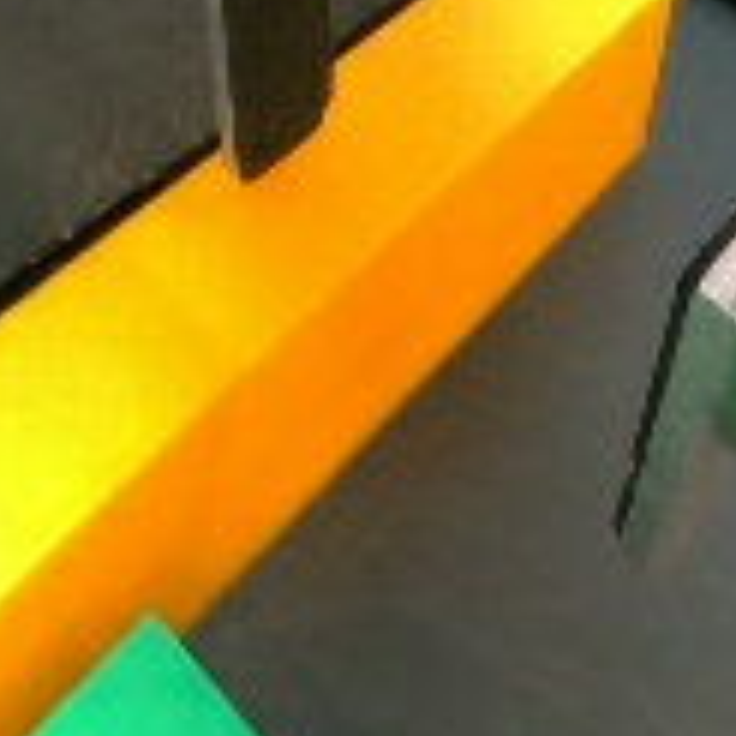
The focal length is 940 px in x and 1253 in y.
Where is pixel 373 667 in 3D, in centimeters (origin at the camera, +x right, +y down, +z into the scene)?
(0.1, 4.0, 16.4)

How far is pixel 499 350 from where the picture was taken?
0.206m

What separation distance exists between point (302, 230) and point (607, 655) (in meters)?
0.079

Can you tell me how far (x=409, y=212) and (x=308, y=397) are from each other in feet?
0.103

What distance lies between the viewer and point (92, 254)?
0.167 meters

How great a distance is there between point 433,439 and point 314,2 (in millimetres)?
70

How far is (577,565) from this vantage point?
6.91 inches

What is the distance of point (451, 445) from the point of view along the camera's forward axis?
19.2 centimetres

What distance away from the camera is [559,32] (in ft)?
0.673

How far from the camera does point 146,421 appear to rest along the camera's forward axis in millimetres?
146

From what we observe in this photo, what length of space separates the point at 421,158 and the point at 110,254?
0.194ft

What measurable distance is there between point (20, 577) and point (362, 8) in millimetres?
168

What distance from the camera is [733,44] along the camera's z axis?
0.272 metres

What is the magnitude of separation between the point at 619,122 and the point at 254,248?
0.102 meters

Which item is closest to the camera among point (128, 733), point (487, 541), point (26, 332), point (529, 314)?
point (128, 733)

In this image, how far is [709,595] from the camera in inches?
6.76

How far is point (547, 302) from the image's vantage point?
0.704 feet

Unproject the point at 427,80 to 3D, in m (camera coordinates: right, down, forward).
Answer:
(0.012, -0.043, 0.195)

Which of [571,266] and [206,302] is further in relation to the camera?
[571,266]

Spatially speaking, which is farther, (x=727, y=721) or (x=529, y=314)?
(x=529, y=314)

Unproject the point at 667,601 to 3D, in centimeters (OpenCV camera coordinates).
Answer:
(5.6, 3.3, 17.1)

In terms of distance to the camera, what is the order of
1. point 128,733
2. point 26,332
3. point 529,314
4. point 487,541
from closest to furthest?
point 128,733 < point 26,332 < point 487,541 < point 529,314

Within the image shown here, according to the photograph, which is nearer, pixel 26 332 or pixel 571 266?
pixel 26 332
